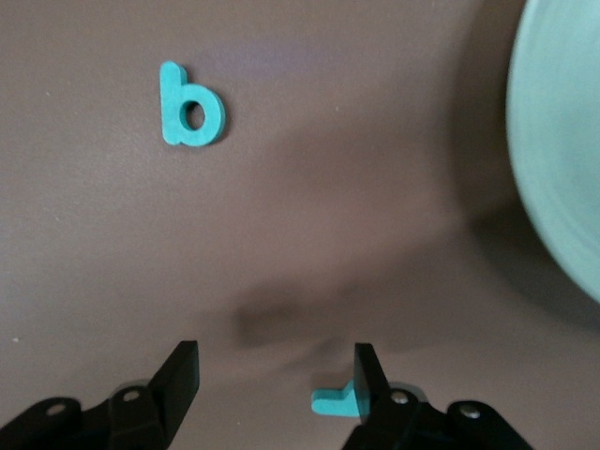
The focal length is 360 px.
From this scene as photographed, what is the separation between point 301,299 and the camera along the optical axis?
0.17 m

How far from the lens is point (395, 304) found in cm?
16.8

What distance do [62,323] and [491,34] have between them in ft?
0.77

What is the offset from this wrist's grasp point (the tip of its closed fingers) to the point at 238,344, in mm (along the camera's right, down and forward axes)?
(-20, -2, 14)

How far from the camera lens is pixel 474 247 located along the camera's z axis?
0.16 metres

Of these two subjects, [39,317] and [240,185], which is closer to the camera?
[240,185]

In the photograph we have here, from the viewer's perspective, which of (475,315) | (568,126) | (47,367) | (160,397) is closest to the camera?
(160,397)

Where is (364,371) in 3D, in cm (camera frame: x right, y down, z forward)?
(2.2, 5.2, 12.8)

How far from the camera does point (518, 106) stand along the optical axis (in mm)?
121

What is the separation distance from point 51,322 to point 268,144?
0.467 feet

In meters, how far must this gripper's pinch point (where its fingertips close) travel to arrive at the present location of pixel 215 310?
0.04

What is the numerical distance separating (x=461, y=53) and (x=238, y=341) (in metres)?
0.16

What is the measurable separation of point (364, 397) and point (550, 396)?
0.11 m

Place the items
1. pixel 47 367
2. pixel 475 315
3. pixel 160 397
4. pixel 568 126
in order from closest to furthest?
pixel 160 397
pixel 568 126
pixel 475 315
pixel 47 367

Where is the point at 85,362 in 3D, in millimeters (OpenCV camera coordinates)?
(-112, 70, 185)

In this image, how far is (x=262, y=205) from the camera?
6.33 inches

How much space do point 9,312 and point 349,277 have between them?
17.1 cm

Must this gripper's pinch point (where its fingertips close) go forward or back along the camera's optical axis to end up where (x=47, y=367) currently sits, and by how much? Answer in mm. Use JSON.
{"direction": "forward", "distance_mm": 24}

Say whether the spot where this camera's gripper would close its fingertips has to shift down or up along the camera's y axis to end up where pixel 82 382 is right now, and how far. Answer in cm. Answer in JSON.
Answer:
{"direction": "down", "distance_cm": 2.2}

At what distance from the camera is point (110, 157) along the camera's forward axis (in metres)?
0.16

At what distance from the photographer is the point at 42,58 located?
0.496 ft

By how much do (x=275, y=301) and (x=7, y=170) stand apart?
0.446 ft

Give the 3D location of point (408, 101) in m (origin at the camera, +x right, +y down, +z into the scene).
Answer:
(0.043, -0.051, 0.147)

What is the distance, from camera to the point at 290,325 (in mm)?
174

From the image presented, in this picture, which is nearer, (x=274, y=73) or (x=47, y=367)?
(x=274, y=73)

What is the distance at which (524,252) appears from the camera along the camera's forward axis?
158mm
